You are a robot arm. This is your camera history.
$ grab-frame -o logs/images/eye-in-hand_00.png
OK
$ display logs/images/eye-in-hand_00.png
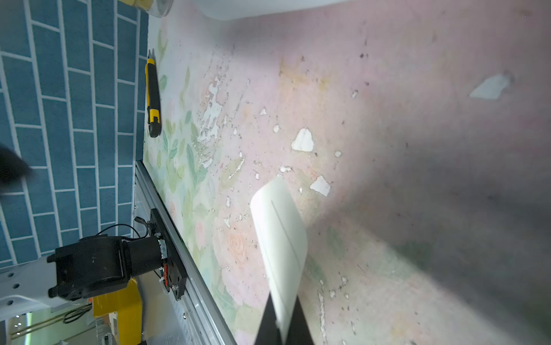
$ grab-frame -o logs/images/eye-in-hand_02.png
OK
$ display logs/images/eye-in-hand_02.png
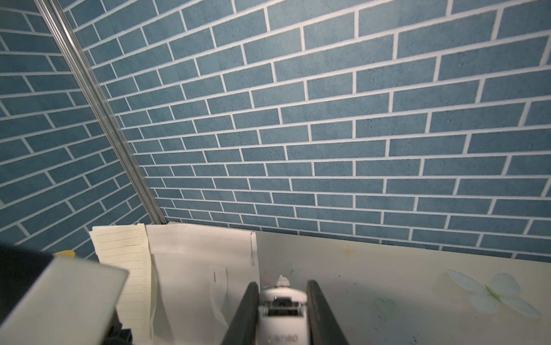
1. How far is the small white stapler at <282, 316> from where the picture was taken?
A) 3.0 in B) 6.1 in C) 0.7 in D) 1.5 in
A
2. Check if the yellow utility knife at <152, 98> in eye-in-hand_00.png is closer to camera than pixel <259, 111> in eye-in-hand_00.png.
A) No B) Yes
A
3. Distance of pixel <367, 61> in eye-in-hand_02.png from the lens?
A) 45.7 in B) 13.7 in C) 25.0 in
B
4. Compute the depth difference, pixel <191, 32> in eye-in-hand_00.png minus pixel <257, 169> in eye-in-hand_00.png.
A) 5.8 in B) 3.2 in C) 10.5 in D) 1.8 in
B
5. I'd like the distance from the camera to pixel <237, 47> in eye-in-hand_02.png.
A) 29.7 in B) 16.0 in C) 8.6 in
B
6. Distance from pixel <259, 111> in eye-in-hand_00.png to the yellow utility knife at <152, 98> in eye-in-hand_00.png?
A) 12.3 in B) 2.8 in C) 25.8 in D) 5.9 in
A
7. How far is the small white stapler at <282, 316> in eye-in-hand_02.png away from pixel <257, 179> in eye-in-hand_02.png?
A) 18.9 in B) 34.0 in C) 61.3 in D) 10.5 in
A
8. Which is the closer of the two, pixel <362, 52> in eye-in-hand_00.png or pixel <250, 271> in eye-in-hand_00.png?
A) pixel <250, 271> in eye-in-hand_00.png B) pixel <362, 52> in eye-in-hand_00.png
B
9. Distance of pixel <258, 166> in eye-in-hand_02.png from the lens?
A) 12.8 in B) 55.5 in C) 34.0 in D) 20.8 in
D
